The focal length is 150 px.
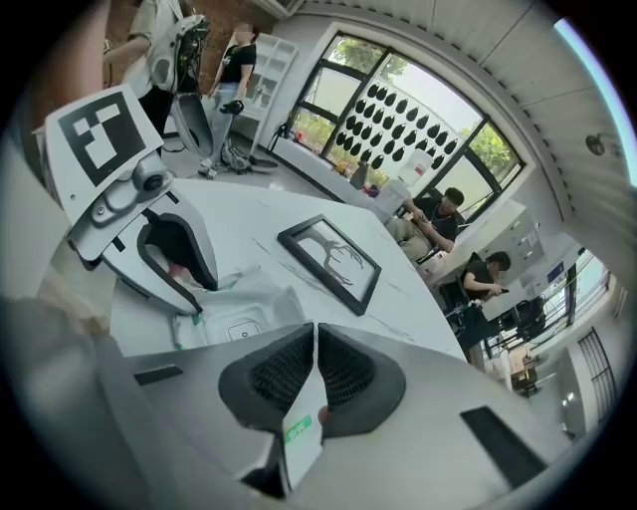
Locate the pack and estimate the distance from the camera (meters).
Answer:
(233, 311), 0.135 meters

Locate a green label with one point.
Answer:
[299,429]

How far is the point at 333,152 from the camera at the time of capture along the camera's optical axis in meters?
2.267

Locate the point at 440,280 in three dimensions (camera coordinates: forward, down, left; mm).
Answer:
(1799, 420, -1759)

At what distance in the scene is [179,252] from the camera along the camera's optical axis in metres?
0.134

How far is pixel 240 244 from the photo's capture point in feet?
0.731

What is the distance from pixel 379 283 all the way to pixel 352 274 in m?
0.086

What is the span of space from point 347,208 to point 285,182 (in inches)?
71.44

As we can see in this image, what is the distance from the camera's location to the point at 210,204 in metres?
0.238

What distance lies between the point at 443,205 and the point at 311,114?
8.185 ft

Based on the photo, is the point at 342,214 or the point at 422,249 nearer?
the point at 342,214

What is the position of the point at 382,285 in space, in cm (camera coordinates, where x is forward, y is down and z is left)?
(33.2, 8.0, -15.0)

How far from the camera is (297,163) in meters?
2.273

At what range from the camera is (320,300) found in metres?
0.232

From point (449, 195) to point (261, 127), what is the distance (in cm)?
271.7

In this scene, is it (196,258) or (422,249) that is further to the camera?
(422,249)

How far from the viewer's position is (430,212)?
4.514ft

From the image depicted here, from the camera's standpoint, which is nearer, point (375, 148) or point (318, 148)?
point (375, 148)

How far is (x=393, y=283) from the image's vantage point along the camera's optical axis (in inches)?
14.10
